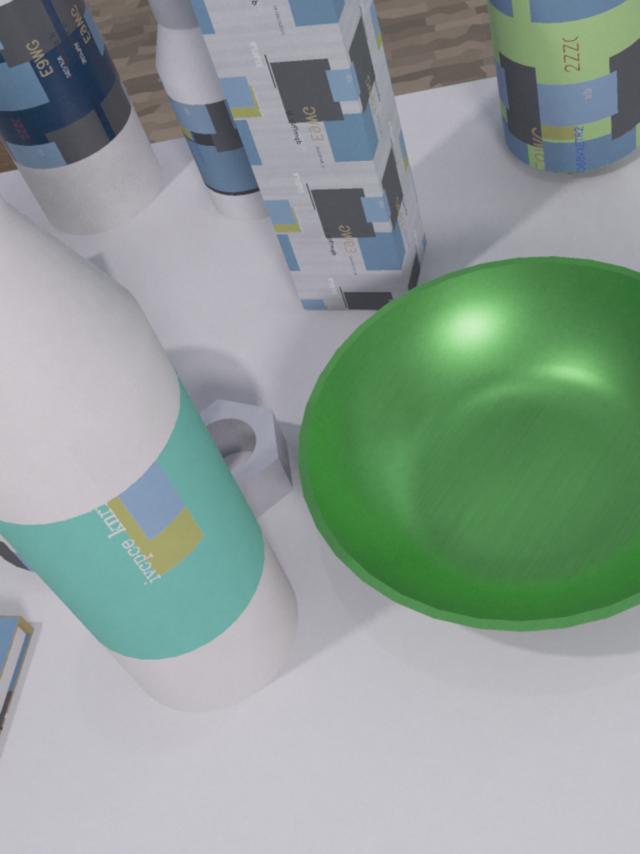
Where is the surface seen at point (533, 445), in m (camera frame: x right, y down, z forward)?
(0.073, 0.006, 0.362)

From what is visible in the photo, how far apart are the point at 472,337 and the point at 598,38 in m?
0.119

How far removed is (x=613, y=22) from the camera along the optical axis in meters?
0.384

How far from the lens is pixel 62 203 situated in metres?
0.483

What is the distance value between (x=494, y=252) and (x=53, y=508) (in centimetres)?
24.2

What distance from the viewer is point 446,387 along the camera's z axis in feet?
1.244

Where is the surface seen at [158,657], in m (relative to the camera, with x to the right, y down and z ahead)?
(-0.046, 0.066, 0.305)

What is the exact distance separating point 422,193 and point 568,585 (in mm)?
202

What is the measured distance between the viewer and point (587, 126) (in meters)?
0.416

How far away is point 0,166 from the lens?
179.7cm

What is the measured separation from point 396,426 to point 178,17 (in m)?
0.178

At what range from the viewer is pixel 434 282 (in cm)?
37.3

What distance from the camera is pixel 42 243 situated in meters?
0.223

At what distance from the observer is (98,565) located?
0.264 m

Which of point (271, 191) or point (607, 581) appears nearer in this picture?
point (607, 581)

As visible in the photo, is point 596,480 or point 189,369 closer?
point 596,480

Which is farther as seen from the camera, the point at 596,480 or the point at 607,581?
the point at 596,480
